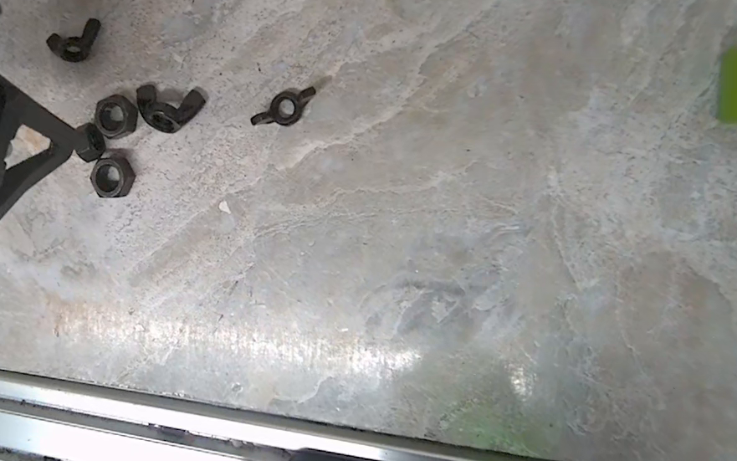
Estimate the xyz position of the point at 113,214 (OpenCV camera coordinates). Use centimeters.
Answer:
(-14.8, -0.7, 30.2)

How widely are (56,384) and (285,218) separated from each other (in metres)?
0.173

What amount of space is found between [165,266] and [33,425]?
5.05 inches

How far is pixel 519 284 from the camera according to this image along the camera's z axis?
11.49 inches

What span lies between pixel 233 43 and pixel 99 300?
0.522 ft

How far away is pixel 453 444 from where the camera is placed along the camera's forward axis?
0.306 metres

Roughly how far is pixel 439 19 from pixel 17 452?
0.344 meters

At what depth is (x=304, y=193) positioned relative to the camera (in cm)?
29.2

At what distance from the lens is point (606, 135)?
0.916 feet

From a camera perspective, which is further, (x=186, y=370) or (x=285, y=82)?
(x=186, y=370)

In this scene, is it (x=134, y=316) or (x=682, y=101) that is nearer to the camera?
(x=682, y=101)

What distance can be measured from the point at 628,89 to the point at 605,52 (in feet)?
0.061

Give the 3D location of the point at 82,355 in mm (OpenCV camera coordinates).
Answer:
(-170, 70, 315)

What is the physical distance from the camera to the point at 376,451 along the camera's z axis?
30.5 cm

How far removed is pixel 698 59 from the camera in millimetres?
272

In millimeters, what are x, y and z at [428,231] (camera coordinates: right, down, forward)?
(26, 0, 291)

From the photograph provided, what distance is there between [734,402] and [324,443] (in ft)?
0.601

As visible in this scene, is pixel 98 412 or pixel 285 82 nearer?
pixel 285 82

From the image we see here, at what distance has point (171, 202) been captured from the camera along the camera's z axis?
0.298 m

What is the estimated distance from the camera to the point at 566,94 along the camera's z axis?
278mm

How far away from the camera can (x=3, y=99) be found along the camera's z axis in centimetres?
17.9
